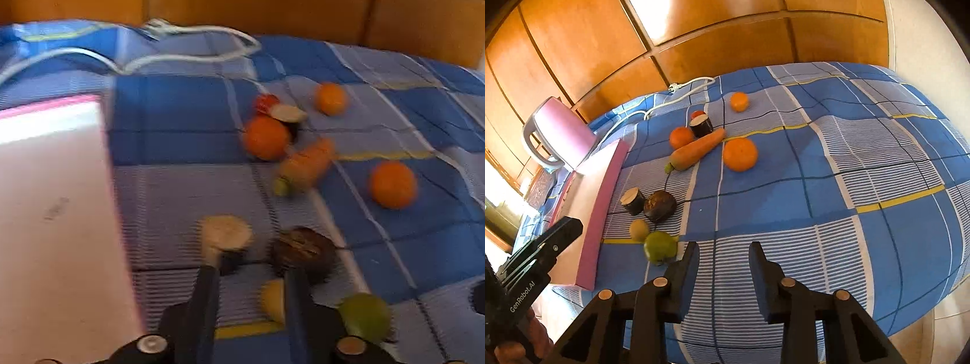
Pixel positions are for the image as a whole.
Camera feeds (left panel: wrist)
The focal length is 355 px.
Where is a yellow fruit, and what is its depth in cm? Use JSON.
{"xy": [273, 298], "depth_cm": 18.3}
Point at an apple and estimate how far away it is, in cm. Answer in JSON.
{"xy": [364, 314], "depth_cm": 17.0}
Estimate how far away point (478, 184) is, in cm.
31.9
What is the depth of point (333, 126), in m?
0.365
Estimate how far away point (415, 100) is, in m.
0.445
